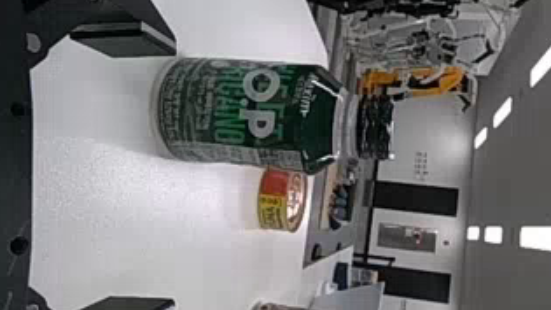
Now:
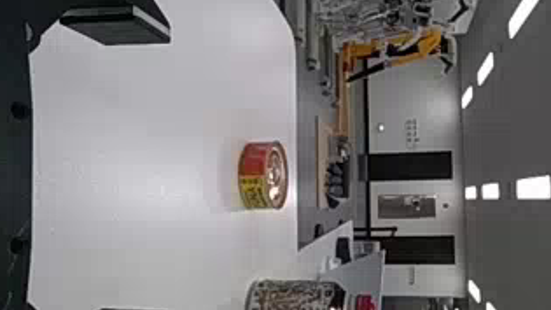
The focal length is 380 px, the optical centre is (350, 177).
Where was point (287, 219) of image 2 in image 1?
[298, 243]
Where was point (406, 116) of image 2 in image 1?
[418, 148]
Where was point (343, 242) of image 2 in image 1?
[342, 267]
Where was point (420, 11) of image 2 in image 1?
[446, 49]
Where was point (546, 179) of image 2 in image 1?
out of view
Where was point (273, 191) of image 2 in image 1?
[290, 213]
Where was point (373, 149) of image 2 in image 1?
[381, 176]
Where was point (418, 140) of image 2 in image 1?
[427, 174]
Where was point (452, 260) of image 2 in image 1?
[445, 299]
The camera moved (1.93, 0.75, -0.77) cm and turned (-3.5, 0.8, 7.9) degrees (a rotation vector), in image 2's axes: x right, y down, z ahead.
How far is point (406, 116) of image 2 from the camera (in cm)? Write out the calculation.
In image 1: (418, 148)
Lens distortion: small
Corrected for the turn = (418, 148) rotated by (3.5, -0.8, -7.9) degrees = (407, 116)
Disparity in x = 407 − 406 = 1 px, too small to triangulate
Estimated depth ≈ 1067.7 cm
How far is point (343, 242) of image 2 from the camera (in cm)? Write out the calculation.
In image 1: (342, 267)
Lens distortion: small
Corrected for the turn = (342, 267) rotated by (3.5, -0.8, -7.9) degrees = (348, 243)
Disparity in x = 348 − 343 = 5 px, too small to triangulate
Estimated depth ≈ 169.4 cm
